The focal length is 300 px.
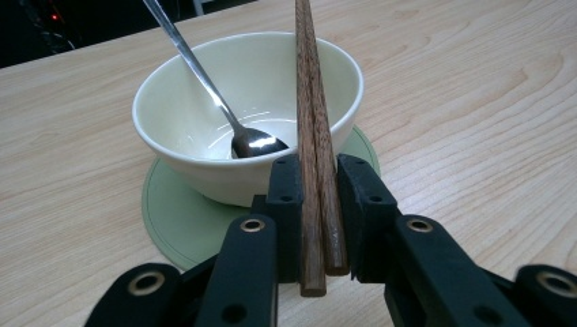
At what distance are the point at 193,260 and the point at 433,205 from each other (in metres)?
0.144

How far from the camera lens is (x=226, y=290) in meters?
0.052

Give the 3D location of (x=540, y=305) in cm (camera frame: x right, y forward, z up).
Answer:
(4.4, 5.2, -2.5)

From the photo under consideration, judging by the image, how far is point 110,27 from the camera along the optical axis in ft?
4.822

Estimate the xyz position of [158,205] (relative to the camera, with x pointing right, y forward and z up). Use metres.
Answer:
(-0.084, 0.190, -0.027)

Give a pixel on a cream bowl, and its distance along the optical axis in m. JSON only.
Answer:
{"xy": [204, 169], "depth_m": 0.124}

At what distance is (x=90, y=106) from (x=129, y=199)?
0.138m

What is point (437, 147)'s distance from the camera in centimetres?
21.0

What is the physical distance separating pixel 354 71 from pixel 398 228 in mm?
111

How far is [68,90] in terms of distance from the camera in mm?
303

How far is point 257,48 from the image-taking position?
0.202 m

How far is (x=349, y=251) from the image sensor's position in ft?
0.265

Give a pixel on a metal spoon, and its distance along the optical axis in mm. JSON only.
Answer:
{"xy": [204, 78], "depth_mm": 185}

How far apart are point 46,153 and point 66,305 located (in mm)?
143

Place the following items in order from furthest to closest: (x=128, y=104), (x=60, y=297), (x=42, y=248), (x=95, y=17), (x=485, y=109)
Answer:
(x=95, y=17), (x=128, y=104), (x=485, y=109), (x=42, y=248), (x=60, y=297)

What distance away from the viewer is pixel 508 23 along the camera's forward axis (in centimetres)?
33.3

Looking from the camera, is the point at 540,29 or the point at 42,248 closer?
the point at 42,248

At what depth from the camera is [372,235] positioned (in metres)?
0.075

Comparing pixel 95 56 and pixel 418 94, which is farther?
pixel 95 56

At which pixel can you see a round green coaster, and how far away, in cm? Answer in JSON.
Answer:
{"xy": [177, 218], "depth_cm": 18.2}
